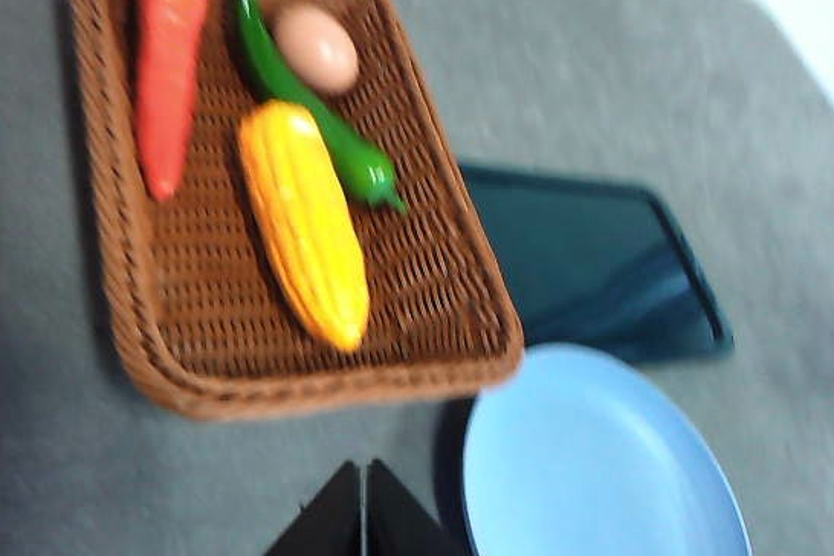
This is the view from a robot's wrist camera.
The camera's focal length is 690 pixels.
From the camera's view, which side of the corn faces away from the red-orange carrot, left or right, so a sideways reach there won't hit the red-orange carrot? Right
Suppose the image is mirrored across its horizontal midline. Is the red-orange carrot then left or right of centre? Left
